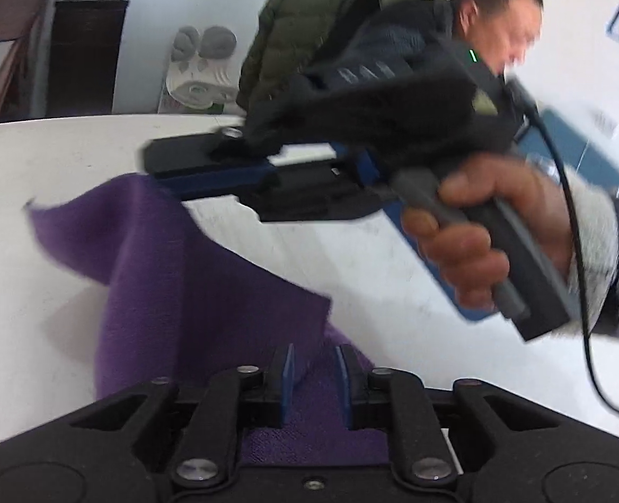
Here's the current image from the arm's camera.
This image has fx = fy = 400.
Say whether point x=451, y=378 is located less than 6 inches from the camera that shot this.
no
What is the depth value of point x=493, y=209 in inches?
6.9 inches
Based on this photo, what's the distance between point x=493, y=209 and point x=598, y=56 in inches?
120.1 inches
